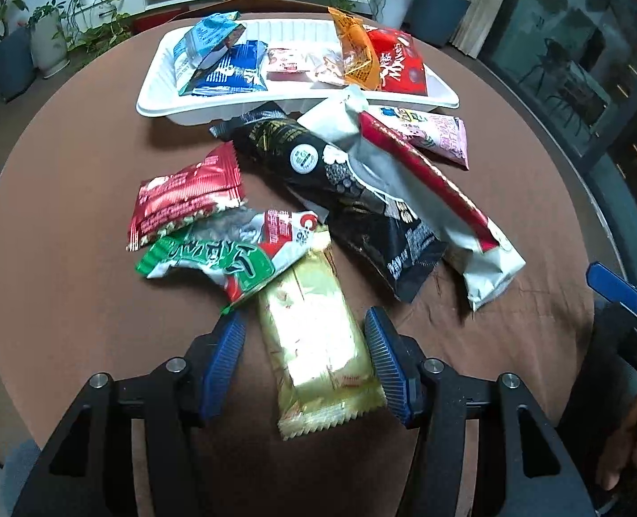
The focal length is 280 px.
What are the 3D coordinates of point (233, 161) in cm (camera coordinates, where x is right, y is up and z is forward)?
(-4.6, 5.2, 13.9)

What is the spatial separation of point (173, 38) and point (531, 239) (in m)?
0.403

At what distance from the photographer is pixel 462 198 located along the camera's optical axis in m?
0.132

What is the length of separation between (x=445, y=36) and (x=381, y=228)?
7.734 ft

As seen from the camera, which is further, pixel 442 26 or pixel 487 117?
pixel 442 26

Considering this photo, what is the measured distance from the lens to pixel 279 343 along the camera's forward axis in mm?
112

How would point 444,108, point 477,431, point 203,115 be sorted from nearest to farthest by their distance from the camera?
point 477,431, point 203,115, point 444,108

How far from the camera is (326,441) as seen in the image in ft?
0.359

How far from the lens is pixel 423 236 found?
138mm

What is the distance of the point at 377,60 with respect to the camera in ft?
0.650

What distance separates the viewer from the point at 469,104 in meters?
0.266

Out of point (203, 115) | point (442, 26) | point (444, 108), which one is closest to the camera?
point (203, 115)

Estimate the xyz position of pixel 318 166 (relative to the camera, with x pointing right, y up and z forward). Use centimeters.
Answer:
(0.0, 4.7, 13.7)

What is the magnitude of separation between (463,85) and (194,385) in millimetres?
424

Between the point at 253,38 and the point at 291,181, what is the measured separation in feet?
0.732

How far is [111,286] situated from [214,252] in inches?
2.67

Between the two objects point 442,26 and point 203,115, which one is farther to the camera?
point 442,26

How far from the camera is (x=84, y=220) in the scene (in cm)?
13.1

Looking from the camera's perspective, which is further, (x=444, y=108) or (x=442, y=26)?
(x=442, y=26)

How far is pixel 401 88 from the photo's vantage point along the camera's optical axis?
8.12 inches

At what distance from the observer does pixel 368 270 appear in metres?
0.150

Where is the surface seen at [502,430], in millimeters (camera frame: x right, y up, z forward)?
(50, -47, 51)

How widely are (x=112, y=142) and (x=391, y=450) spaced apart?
0.278 m
